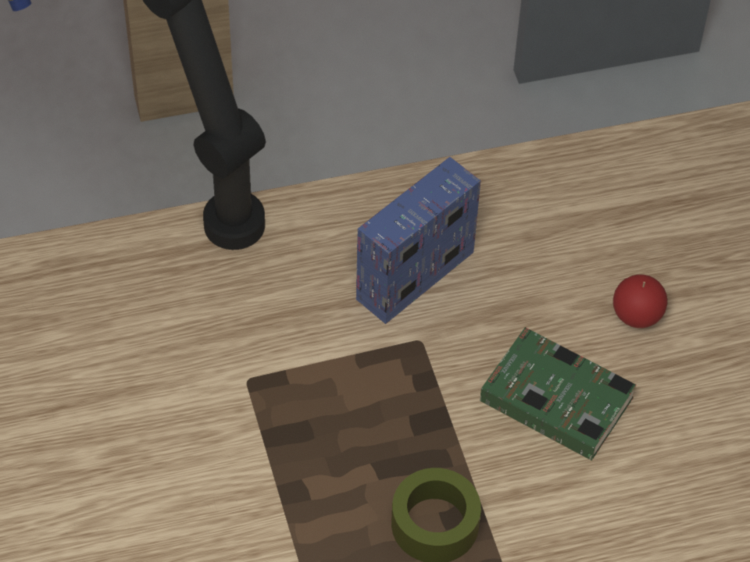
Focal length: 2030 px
[INFO] the spot at pixel (444, 167) z-depth: 9.1 ft.
[INFO] 3D distance between the book located at (558, 393) and the box located at (416, 240): 0.9 ft.
[INFO] depth reading for the spot at pixel (594, 440): 8.8 ft.
[INFO] measured depth of the book located at (558, 393): 8.9 ft.
